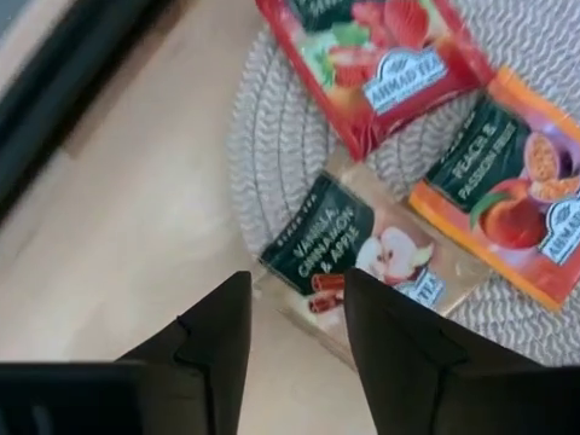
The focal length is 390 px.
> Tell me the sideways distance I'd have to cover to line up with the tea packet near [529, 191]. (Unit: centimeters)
right by 8.9cm
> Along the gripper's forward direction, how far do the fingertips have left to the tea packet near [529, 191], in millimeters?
approximately 44mm
